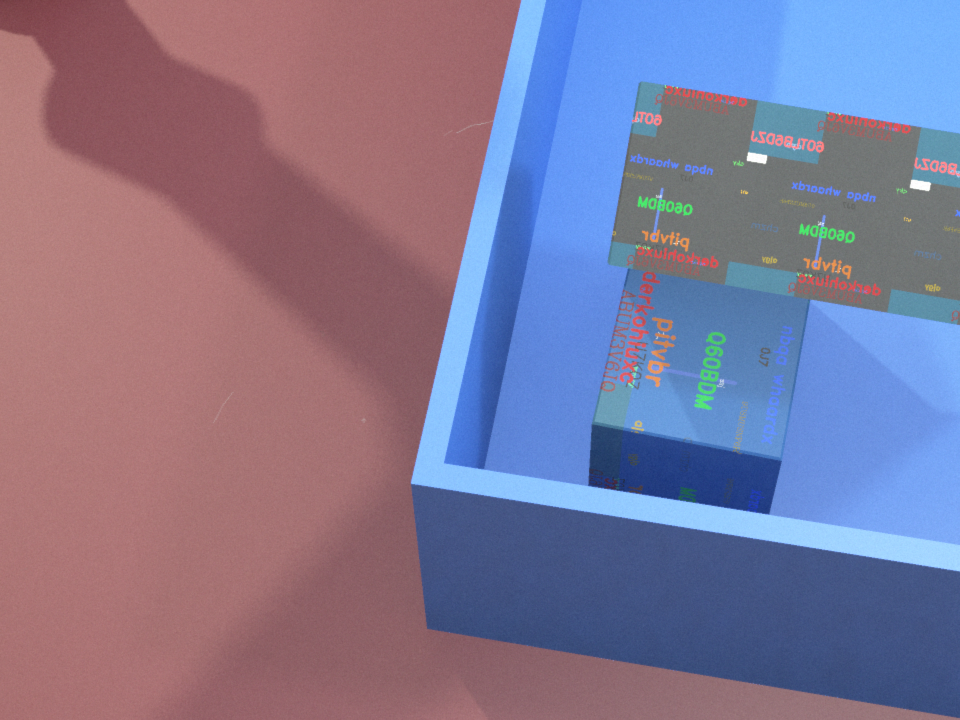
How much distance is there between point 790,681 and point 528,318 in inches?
7.20

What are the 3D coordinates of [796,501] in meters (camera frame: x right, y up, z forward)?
(0.121, -0.054, 0.769)

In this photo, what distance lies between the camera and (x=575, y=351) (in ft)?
2.64

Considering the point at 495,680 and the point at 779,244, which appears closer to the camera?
the point at 779,244

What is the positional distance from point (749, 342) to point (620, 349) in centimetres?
4.6

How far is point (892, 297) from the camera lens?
654 mm

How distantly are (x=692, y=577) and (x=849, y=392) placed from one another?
0.518 feet

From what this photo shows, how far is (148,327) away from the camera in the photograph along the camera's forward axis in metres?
0.82

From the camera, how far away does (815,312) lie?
0.81 metres

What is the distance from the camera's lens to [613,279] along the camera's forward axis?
821 mm

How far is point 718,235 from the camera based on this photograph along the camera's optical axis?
0.66 metres

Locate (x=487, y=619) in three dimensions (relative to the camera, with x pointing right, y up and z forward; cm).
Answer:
(0.3, -9.4, 73.0)

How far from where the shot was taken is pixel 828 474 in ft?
2.54

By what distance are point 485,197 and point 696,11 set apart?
23.3 cm

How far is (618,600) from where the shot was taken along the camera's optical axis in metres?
0.69

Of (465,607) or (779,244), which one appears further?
(465,607)

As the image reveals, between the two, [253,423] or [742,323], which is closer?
[742,323]

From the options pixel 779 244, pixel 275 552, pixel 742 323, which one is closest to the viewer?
pixel 779 244

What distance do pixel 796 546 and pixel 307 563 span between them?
21.1cm

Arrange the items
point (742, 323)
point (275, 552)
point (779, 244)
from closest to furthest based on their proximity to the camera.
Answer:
point (779, 244) < point (742, 323) < point (275, 552)

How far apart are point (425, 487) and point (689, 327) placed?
0.13 meters

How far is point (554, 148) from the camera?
855mm

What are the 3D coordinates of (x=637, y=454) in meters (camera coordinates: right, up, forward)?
(0.055, -0.033, 0.709)
